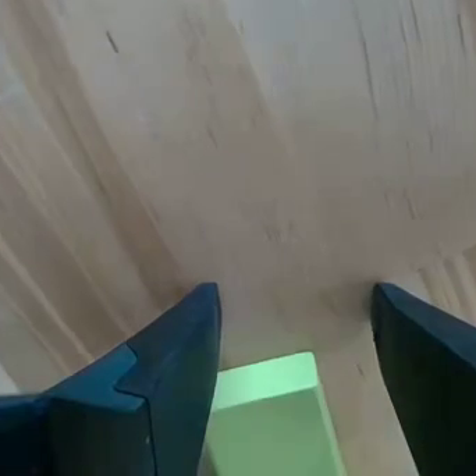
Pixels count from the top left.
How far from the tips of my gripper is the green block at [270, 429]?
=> Roughly 0.034 meters
